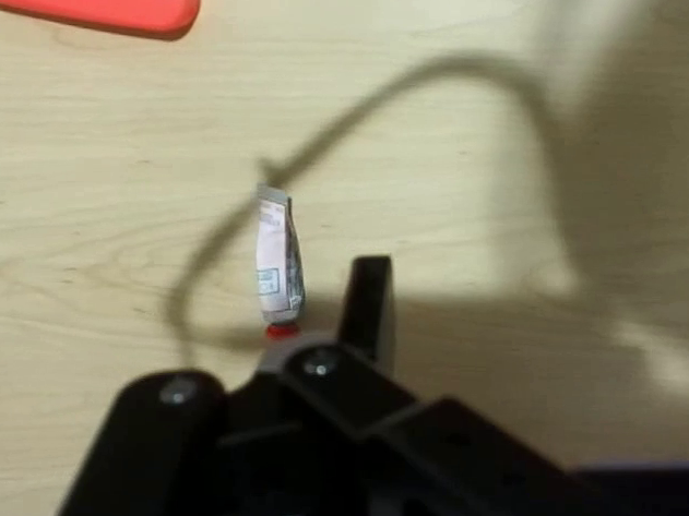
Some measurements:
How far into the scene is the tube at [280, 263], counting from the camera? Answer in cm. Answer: 41.1
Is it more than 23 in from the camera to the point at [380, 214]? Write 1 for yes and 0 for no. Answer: 0
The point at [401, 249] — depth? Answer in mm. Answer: 418
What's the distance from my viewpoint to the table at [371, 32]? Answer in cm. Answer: 38.3
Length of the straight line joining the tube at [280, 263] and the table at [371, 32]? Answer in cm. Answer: 12.3
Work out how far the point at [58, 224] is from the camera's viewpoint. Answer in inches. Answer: 18.0
